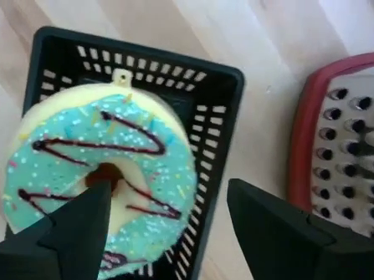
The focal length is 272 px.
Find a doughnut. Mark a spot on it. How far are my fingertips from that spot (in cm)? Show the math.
Where the fingertips would meet: pixel (177, 194), depth ≈ 10.9 cm
Doughnut: pixel (93, 167), depth ≈ 10.6 cm
Ahead = object depth - fingertip depth = 10.6 - 10.9 = -0.3 cm
Right of the fingertips ≈ -3.3 cm
Down from the fingertips ≈ -1.1 cm
Total distance = sqrt(ahead^2 + right^2 + down^2) = sqrt((-0.3)^2 + (-3.3)^2 + (-1.1)^2) = 3.5 cm
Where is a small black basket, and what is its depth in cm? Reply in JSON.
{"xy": [135, 46], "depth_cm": 14.2}
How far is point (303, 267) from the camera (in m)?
0.063
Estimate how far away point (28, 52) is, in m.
0.188
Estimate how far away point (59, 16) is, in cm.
18.7
